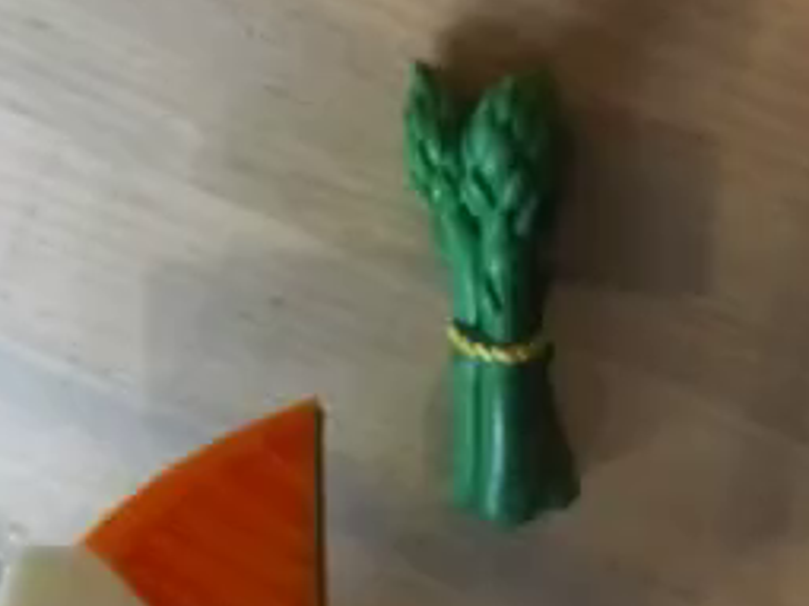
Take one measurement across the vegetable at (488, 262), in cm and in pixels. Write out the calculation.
Real span ≈ 9.0 cm
Endpoints: (481, 90), (500, 524)
Apparent span = √((500 - 481)² + (524 - 90)²) = 434 px
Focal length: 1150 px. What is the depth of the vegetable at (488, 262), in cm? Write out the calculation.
Distance from the camera = focal length × real span / apparent span = 1150 × 9.0 / 434 = 23.8 cm
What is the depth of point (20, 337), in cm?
26.2
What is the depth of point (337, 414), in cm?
26.7
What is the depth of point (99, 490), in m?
0.275
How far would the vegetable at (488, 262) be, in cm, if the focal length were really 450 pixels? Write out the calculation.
Distance from the camera = focal length × real span / apparent span = 450 × 9.0 / 434 = 9.3 cm
